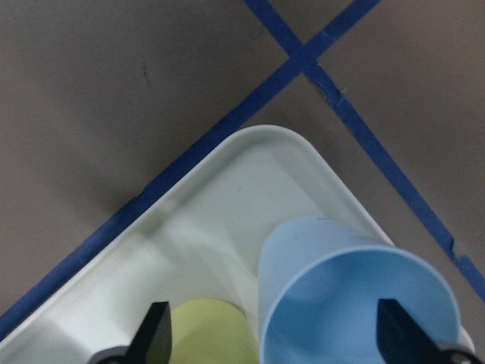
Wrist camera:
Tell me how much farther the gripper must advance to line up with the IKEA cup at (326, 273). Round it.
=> 0.05 m
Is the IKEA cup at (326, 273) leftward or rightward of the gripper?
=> right
